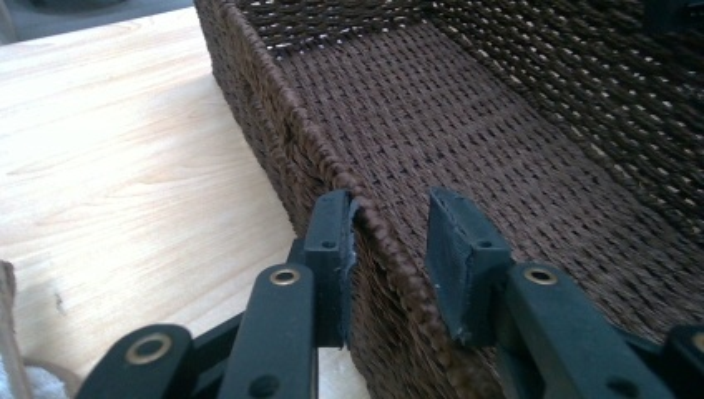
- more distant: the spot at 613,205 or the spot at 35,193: spot at 613,205
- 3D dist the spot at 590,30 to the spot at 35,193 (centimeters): 43.5
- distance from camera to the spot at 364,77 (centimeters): 34.8
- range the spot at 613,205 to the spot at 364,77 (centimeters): 23.8
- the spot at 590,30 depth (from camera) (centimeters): 29.5
